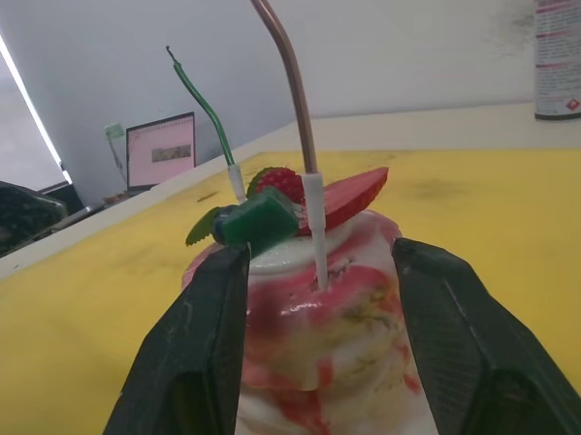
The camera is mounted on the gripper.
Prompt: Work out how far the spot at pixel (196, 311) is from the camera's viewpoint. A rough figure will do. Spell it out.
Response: three inches

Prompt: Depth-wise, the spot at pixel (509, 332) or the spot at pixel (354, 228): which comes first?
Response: the spot at pixel (509, 332)

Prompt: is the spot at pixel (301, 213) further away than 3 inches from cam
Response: yes

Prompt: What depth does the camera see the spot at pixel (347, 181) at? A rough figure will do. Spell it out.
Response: five inches

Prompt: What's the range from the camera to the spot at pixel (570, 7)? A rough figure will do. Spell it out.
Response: fifteen inches

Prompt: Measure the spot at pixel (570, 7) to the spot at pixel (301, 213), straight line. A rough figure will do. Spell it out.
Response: seventeen inches

